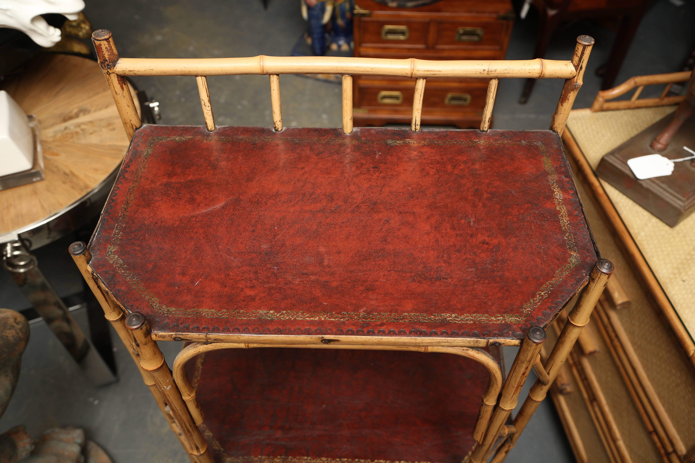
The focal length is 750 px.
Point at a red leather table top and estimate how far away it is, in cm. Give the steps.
Location: (343, 230)
Opposite edges: (100, 230), (590, 237)
Span in the image = √((590 - 100)² + (237 - 230)²) = 490 px
Actual span ≈ 55.9 cm
Depth = focal length × actual span / span in the image = 750 × 55.9 / 490 = 85.6 cm
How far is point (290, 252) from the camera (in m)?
0.839
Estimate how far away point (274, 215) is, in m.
0.874
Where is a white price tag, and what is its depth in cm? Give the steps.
Location: (650, 166)
Opposite edges: (629, 166), (674, 164)
Span in the image = √((674 - 629)² + (166 - 164)²) = 45 px
Actual span ≈ 6.7 cm
Depth = focal length × actual span / span in the image = 750 × 6.7 / 45 = 111.7 cm
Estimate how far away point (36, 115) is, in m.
1.201
